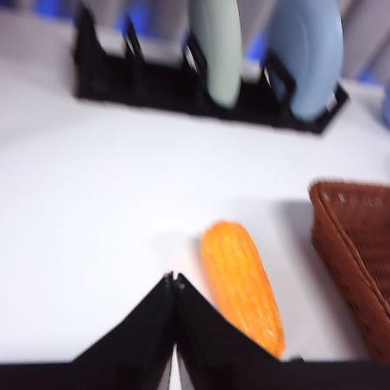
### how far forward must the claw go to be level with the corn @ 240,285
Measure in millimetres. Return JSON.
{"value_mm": 170}

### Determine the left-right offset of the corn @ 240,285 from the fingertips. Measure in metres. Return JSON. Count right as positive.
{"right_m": 0.056}

